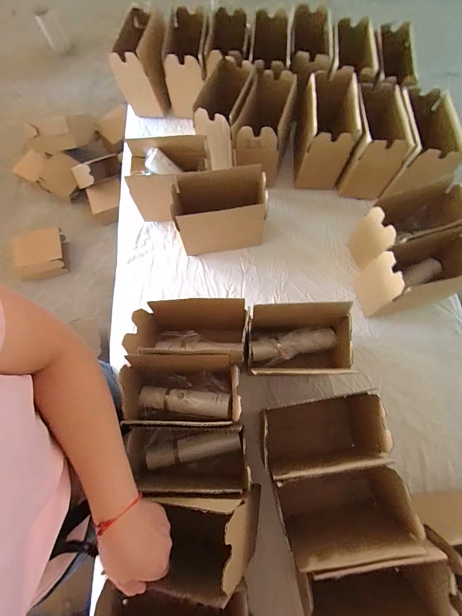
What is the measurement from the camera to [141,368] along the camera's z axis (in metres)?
0.535

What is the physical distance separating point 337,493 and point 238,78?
971mm

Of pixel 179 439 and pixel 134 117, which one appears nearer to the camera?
pixel 179 439

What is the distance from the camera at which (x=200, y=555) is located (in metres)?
0.541

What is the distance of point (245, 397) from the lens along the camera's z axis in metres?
0.598

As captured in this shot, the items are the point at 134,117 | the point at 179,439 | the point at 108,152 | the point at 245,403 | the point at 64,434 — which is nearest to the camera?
the point at 64,434

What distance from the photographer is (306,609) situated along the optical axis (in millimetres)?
363

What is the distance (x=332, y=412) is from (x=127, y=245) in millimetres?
630

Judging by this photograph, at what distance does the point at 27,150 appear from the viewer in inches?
57.20

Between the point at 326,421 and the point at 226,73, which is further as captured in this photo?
the point at 226,73

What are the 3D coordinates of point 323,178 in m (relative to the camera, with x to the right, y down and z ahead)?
(0.233, -0.325, 0.717)

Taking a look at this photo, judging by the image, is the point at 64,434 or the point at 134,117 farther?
the point at 134,117

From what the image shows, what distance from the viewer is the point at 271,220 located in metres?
0.731

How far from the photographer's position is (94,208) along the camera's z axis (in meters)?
1.439

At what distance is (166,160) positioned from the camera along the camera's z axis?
2.096 feet

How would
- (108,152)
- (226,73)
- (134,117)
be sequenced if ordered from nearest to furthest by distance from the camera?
(226,73) → (134,117) → (108,152)

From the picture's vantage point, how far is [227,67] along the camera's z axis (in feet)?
2.264

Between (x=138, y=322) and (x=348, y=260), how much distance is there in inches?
19.85

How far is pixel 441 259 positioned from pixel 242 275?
1.426 ft

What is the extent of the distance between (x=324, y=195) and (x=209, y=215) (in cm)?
35.8

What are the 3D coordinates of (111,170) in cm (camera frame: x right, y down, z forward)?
(-58.3, -67.2, 140.1)

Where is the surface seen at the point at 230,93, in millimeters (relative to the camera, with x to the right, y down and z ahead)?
(-3, -571, 762)

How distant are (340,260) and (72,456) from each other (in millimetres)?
644
